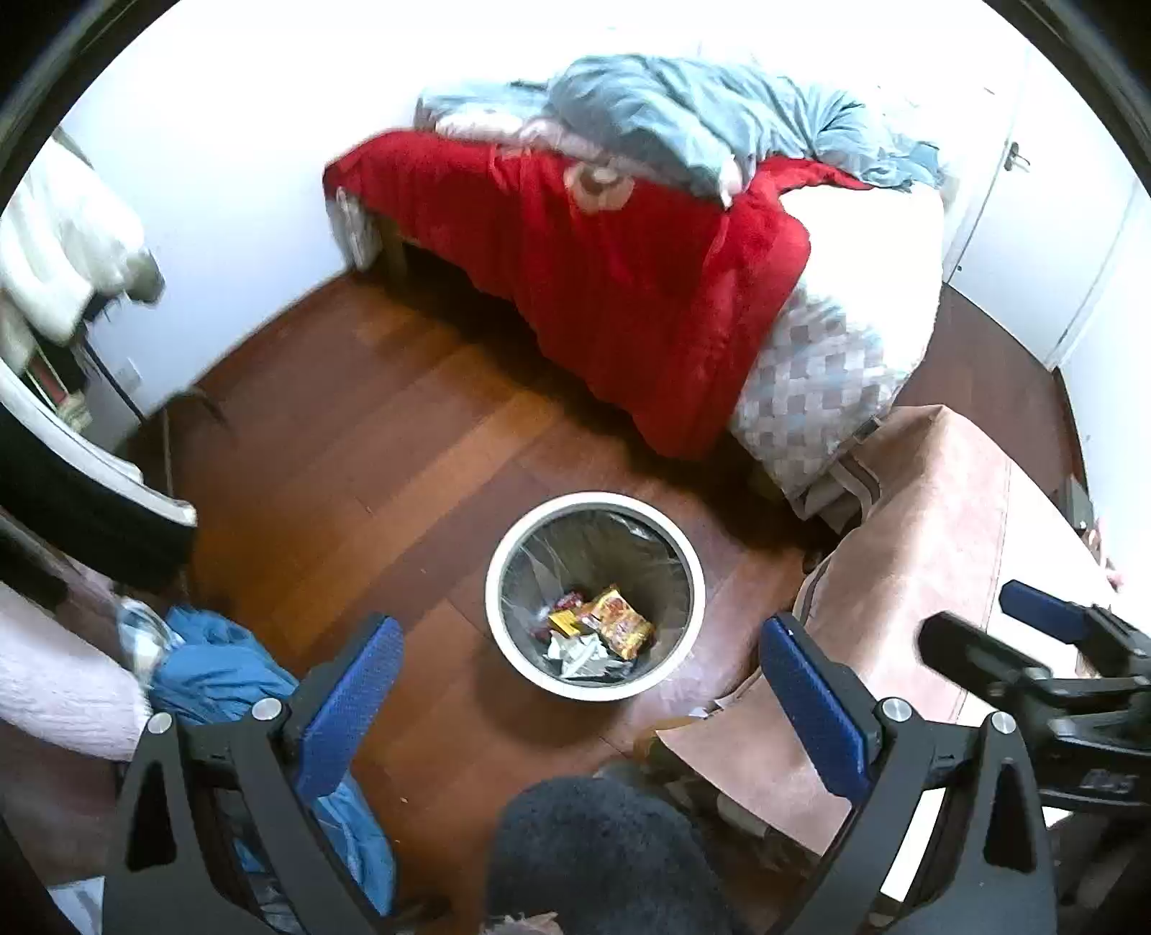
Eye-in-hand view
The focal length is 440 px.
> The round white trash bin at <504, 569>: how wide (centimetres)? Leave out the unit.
24.6
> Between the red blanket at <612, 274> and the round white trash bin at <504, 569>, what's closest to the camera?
round white trash bin
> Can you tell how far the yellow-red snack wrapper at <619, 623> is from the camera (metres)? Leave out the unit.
0.607
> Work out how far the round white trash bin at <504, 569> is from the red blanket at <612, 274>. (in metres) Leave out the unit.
0.486
